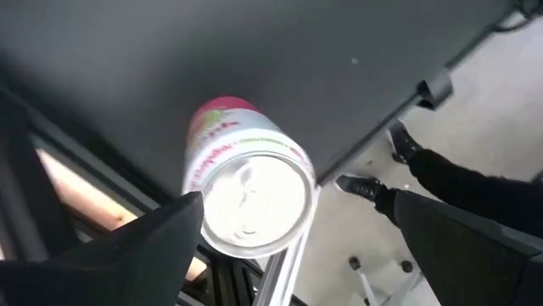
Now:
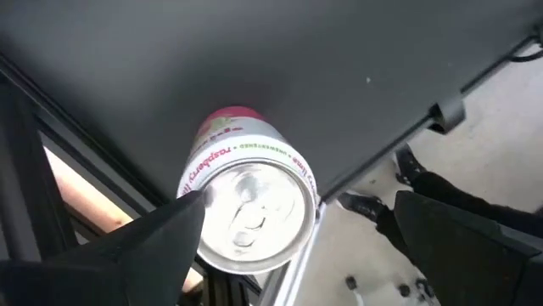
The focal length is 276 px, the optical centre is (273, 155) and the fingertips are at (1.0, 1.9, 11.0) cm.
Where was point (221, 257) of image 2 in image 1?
[228, 244]
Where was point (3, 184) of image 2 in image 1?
[4, 187]
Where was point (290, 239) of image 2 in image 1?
[292, 224]
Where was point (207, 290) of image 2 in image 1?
[211, 277]
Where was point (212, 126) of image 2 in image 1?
[207, 120]
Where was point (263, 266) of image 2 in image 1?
[266, 250]
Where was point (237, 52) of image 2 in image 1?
[223, 41]
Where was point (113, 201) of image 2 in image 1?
[113, 199]
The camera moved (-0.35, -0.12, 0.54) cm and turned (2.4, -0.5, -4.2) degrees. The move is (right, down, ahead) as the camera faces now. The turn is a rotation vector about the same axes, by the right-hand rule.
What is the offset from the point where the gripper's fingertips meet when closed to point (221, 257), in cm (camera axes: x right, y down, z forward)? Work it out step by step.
In image 1: (228, 244)
Lens distortion: small
Without the rotation = (228, 244) rotated by (-2.4, 0.5, 4.2) degrees = (223, 253)
Parallax in y = 253 - 257 = -4 px, too small to triangulate
Depth: about 13.0 cm
Right of the camera = (x - centre x) * depth / focal length = (221 - 273) * 13.0 / 276 = -2.4 cm
Down from the camera = (y - centre y) * depth / focal length = (257 - 155) * 13.0 / 276 = 4.8 cm
Offset = (right, down, depth) - fingertips = (-2.4, 4.8, 13.0) - (1.0, 1.9, 11.0) = (-3.4, 2.9, 2.0) cm
Is that point where the fingertips would close? no
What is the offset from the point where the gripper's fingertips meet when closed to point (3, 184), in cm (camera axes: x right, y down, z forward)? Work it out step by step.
In image 1: (4, 187)
Lens distortion: small
Without the rotation = (4, 187) rotated by (-2.4, 0.5, 4.2) degrees = (6, 179)
Parallax in y = 179 - 184 = -5 px, too small to triangulate
Depth: about 13.1 cm
Right of the camera: about -13.0 cm
Down from the camera: about 1.3 cm
Offset = (right, down, depth) - fingertips = (-13.0, 1.3, 13.1) - (1.0, 1.9, 11.0) = (-14.0, -0.6, 2.1) cm
Is that point where the fingertips would close? no
